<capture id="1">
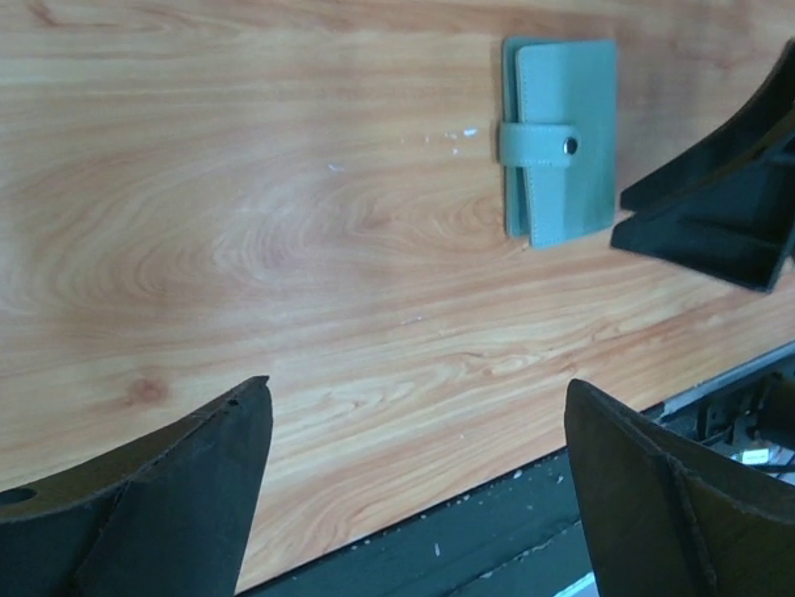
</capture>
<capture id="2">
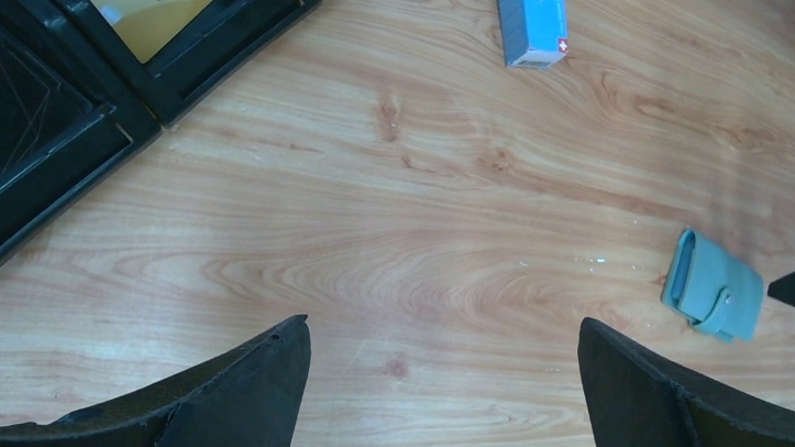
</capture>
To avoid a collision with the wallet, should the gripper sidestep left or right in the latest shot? left
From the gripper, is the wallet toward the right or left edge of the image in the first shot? right
